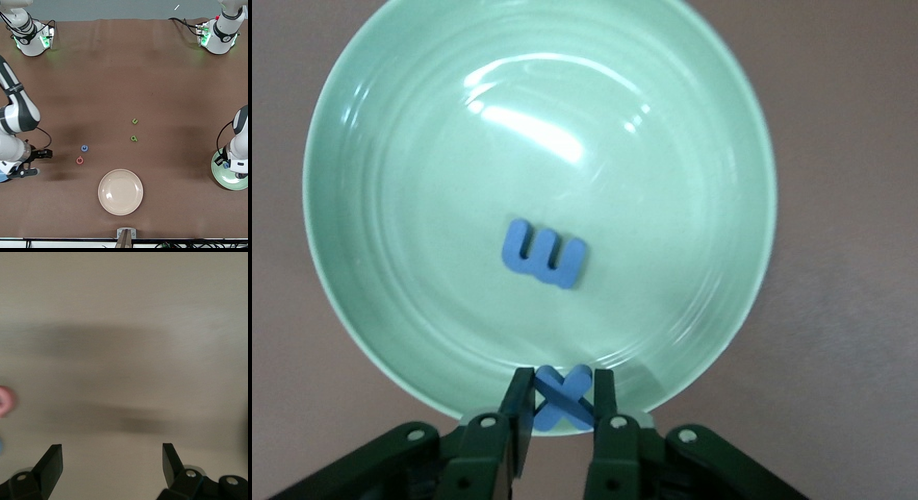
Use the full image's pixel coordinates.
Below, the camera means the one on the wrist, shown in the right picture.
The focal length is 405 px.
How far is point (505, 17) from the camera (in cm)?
16.8
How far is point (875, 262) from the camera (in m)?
0.182
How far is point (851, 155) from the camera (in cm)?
17.6
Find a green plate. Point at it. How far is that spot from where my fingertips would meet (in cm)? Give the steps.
Where the fingertips would meet: at (562, 407), depth ~ 16.4 cm
Green plate: at (387, 125), depth ~ 18.1 cm
Ahead = object depth - fingertip depth = 18.1 - 16.4 = 1.7 cm
Right of the fingertips ~ -8.1 cm
Down from the fingertips ~ -12.1 cm
Straight-line distance = sqrt(ahead**2 + right**2 + down**2) = sqrt(1.7**2 + (-8.1)**2 + (-12.1)**2) = 14.7 cm
